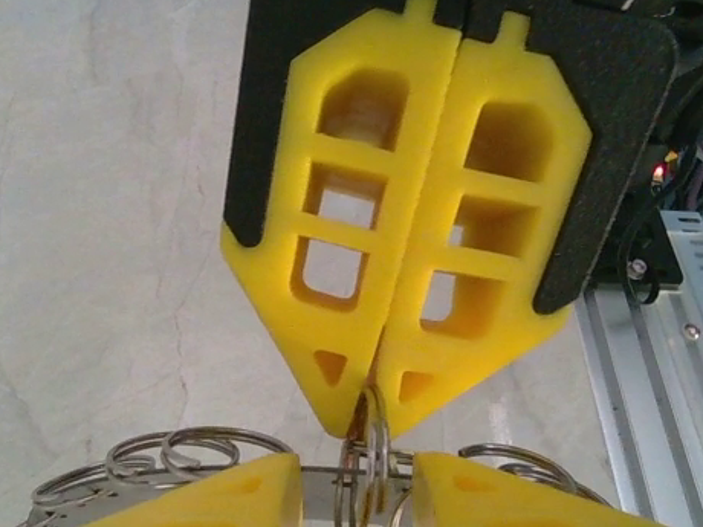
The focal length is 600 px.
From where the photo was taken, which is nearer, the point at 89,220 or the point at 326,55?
the point at 326,55

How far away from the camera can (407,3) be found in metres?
0.07

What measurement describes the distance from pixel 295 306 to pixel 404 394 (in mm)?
22

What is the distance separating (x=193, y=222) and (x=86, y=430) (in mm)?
142

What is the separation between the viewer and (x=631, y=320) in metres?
0.39

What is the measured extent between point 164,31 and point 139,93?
0.08 metres

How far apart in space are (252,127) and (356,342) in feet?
0.11

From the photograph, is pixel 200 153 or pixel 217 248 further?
pixel 200 153

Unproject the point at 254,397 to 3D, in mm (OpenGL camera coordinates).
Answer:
(-53, -74, -329)

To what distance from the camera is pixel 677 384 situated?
36.4 centimetres

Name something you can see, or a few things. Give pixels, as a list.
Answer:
- small split ring (375, 430)

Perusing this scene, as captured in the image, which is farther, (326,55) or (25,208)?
(25,208)

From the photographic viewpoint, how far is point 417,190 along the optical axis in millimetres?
78

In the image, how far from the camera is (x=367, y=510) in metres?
0.10

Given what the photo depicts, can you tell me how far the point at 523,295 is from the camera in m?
0.08

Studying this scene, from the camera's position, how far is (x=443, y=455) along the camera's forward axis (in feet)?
0.28

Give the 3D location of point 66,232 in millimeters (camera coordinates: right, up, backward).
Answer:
(-178, 19, -374)

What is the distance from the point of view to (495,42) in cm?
7.2
